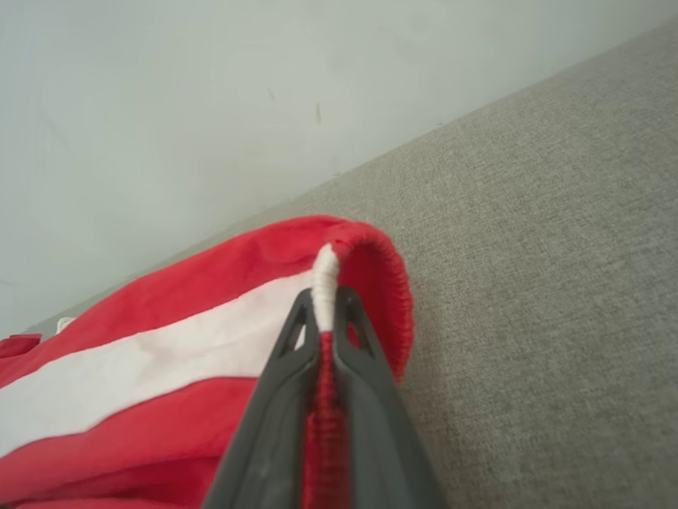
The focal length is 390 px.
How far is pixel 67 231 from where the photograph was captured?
497mm

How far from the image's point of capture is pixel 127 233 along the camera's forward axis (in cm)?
49.6

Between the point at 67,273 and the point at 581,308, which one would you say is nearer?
the point at 581,308

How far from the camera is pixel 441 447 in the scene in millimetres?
102

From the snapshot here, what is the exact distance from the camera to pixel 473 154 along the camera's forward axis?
0.665ft

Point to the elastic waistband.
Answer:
[326, 290]

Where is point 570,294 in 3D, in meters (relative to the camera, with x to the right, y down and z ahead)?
(0.069, 0.012, 0.115)

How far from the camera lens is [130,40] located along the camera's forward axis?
0.363 metres

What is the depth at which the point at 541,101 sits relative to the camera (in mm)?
211

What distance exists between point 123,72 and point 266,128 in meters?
0.140

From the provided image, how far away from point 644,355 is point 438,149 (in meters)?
0.162

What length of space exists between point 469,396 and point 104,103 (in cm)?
44.0

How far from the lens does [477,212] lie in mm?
164

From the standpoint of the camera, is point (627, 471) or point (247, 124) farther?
point (247, 124)

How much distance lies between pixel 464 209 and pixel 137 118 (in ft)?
1.215

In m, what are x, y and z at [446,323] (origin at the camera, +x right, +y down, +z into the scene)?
(0.036, 0.023, 0.129)

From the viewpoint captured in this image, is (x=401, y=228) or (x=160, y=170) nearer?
(x=401, y=228)

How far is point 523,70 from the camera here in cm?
35.5
